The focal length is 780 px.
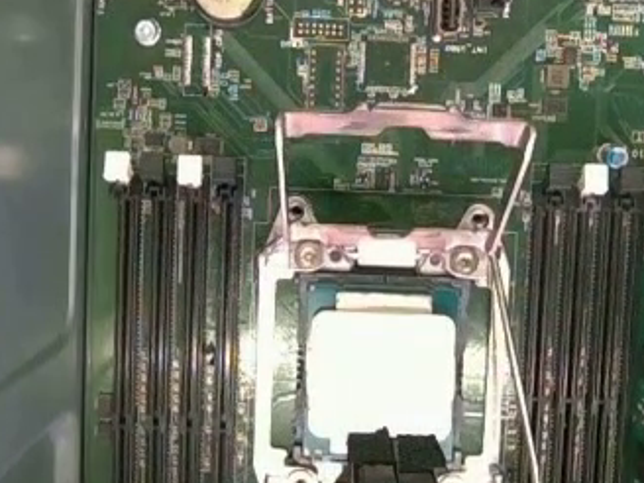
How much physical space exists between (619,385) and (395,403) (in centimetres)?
7.1

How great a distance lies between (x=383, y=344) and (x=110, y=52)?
0.396ft

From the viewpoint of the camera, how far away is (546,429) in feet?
0.80

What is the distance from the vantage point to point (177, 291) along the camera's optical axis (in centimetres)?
24.2

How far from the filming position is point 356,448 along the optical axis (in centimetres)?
15.7

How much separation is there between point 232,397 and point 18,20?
12.7 centimetres

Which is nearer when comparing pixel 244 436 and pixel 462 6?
pixel 462 6

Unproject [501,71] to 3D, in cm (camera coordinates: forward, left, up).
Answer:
(23.1, -5.5, 5.2)

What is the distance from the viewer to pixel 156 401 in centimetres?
24.7

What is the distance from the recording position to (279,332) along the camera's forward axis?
24.3cm

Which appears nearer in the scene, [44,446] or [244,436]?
[44,446]

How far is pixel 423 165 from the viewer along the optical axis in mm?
236

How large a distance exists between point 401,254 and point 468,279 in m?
0.02

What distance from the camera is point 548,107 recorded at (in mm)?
232

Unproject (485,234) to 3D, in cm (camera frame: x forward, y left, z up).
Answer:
(23.7, -5.0, 0.2)

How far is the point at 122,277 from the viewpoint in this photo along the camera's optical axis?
24.0 centimetres

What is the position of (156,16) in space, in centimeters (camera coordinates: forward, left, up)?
(23.2, 5.0, 6.8)

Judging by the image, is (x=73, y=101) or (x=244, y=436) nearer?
(x=73, y=101)

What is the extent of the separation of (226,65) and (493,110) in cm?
8.3

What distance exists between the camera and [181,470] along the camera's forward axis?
250mm

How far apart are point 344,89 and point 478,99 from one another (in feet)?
0.13
